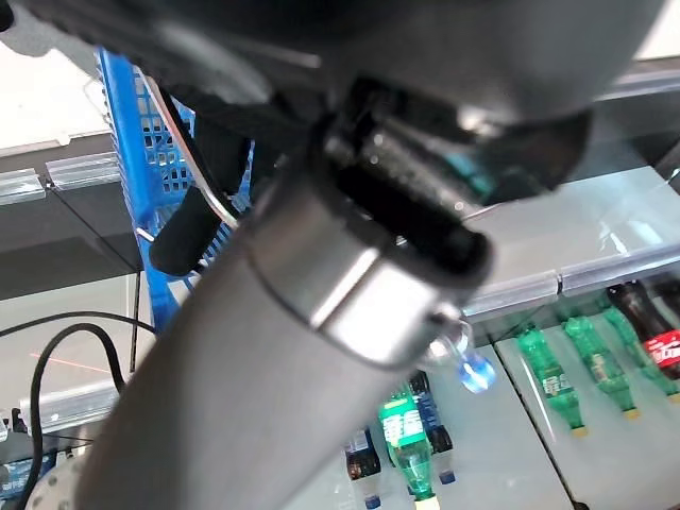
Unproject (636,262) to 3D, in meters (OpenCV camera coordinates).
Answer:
(0.507, -0.012, 0.543)

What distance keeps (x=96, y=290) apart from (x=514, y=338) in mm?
1009

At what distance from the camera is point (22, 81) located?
0.533 m

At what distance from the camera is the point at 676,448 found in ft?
2.048

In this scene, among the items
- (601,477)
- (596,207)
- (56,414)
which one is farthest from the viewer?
(596,207)

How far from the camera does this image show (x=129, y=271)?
2.644 feet

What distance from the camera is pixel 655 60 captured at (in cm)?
79.6

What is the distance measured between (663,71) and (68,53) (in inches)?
49.67

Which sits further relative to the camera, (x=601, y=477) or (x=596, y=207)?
(x=596, y=207)

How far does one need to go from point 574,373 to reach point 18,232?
1201 millimetres

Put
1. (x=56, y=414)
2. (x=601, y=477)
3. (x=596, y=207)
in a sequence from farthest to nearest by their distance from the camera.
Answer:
(x=596, y=207), (x=601, y=477), (x=56, y=414)

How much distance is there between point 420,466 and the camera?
1.417 feet

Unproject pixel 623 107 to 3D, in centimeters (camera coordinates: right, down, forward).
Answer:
(66.9, -38.5, 74.5)

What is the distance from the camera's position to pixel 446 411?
68.0cm

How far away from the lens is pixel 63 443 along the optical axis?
531mm

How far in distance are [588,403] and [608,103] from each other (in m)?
0.673

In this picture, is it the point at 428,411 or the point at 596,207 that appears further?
the point at 596,207

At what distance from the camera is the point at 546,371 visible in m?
0.678

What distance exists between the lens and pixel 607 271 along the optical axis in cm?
53.6

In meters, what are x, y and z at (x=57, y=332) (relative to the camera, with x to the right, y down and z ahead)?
(-0.640, 0.140, 0.724)

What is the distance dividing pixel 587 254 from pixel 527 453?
0.533m

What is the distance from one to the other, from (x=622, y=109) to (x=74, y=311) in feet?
4.520
